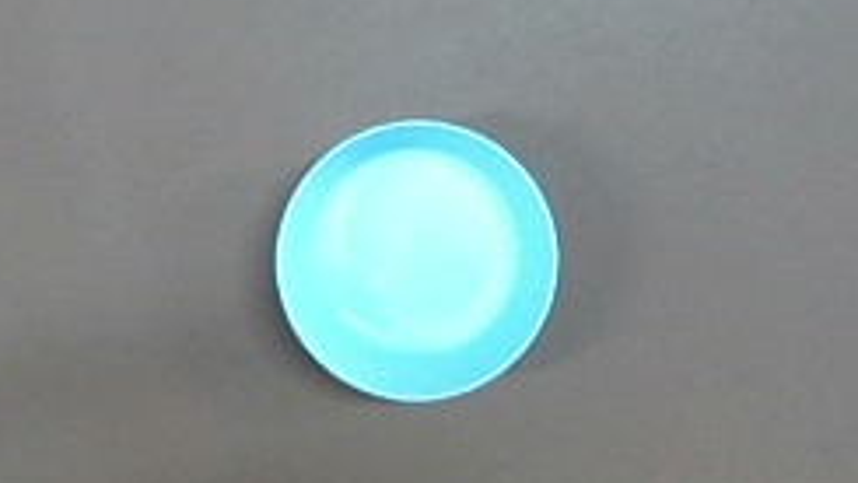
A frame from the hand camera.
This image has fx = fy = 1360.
### Is the blue bowl more than 5 centimetres wide, edge to edge?
yep

### Give the depth of the blue bowl relative to the camera.
approx. 62.1 centimetres

